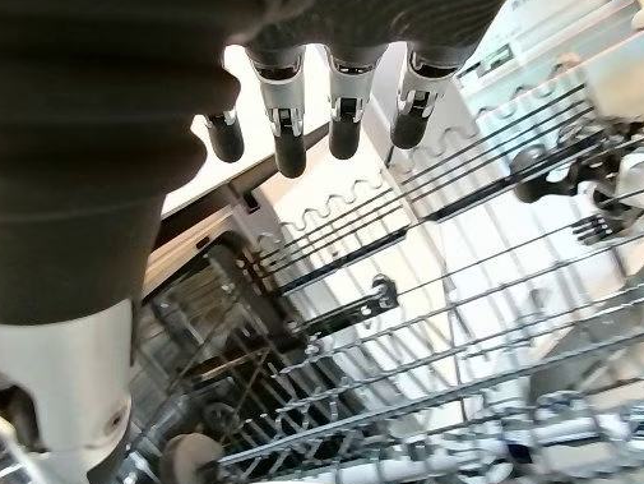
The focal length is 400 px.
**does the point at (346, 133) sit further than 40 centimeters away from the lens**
No.

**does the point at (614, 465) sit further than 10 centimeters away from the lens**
Yes.

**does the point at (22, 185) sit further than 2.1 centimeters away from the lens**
Yes.

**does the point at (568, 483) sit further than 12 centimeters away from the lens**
Yes.

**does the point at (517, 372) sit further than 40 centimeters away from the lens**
No.

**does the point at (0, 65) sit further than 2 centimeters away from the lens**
Yes.

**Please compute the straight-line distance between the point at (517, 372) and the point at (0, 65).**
Roughly 24.6 centimeters.

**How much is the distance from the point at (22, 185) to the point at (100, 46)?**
1.8 centimeters

